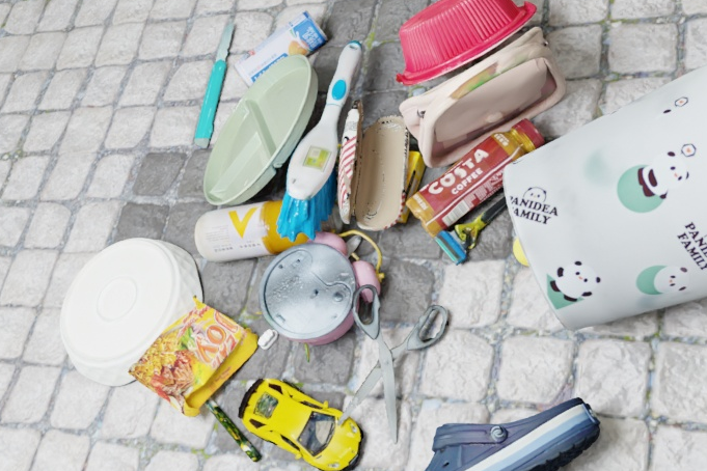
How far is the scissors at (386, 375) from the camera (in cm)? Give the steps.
Edges: (431, 305), (396, 439)
Actual span across the view ≈ 15.4 cm
Span in the image = √((431 − 396)² + (439 − 305)²) = 138 px
Focal length ≈ 950 px
Depth = focal length × actual span / span in the image = 950 × 15.4 / 138 = 106.0 cm
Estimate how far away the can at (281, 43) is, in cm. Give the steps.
Edges: (242, 78), (318, 25)
Actual span across the view ≈ 13.3 cm
Span in the image = √((318 − 242)² + (78 − 25)²) = 93 px
Depth = focal length × actual span / span in the image = 950 × 13.3 / 93 = 135.9 cm
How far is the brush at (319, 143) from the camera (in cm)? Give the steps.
Edges: (349, 42), (311, 238)
Actual span across the view ≈ 24.8 cm
Span in the image = √((349 − 311)² + (238 − 42)²) = 200 px
Depth = focal length × actual span / span in the image = 950 × 24.8 / 200 = 117.8 cm
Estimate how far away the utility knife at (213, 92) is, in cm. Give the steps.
Edges: (230, 22), (199, 147)
Actual span across the view ≈ 19.1 cm
Span in the image = √((230 − 199)² + (147 − 22)²) = 129 px
Depth = focal length × actual span / span in the image = 950 × 19.1 / 129 = 140.7 cm
